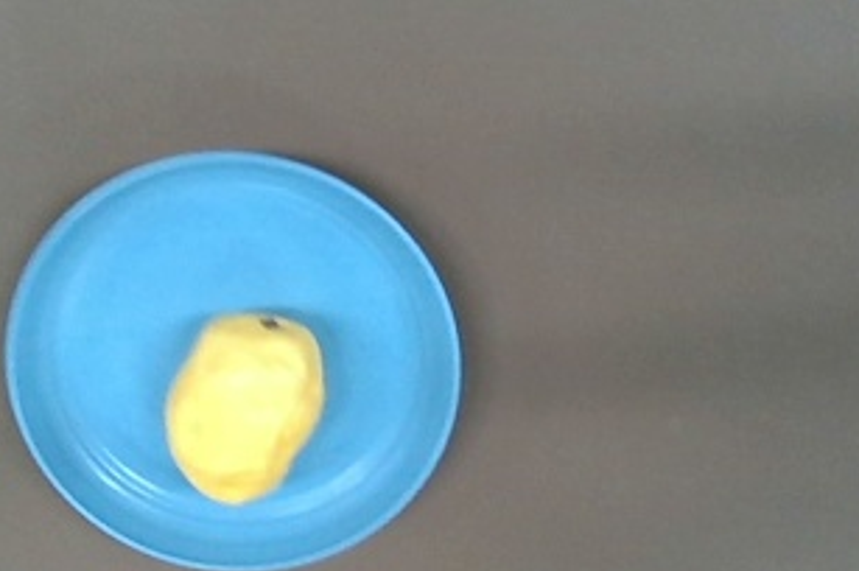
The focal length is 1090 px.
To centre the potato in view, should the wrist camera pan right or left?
left
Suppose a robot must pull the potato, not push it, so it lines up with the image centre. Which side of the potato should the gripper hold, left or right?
right
